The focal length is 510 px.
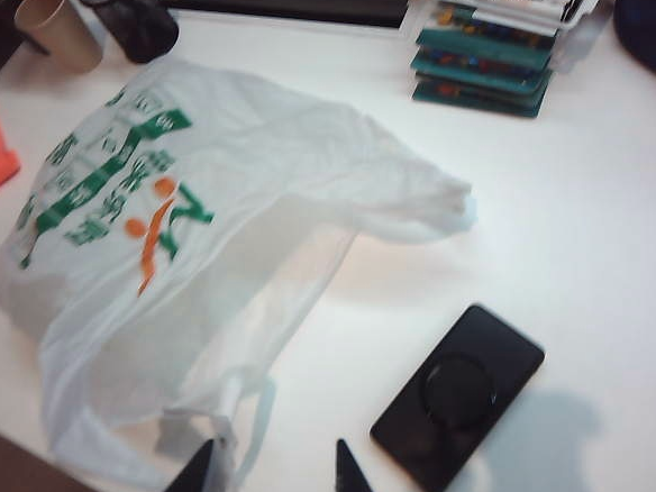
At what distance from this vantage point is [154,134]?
1.446 feet

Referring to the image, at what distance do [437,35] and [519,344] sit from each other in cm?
32.2

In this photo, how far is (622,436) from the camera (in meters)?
0.380

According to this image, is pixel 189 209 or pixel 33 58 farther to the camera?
pixel 33 58

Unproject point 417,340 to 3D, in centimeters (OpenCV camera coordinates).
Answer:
(7.8, 8.3, 44.7)

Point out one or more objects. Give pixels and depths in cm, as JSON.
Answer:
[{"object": "power bank", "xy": [457, 397], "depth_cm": 40.2}]

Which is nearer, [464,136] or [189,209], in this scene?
[189,209]

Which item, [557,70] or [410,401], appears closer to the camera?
[410,401]

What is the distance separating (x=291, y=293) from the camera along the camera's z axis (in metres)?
0.493

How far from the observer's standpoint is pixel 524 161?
49.5 centimetres

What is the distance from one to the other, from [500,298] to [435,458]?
146mm

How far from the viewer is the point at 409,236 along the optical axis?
0.492 meters

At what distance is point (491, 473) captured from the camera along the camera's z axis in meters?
0.391

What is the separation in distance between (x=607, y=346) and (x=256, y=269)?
0.314 metres

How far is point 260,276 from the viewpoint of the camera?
0.505 meters

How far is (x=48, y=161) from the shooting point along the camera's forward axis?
0.483 metres

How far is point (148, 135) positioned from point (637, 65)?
1.540 ft

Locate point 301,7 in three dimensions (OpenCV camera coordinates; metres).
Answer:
(-0.034, -0.308, 0.664)
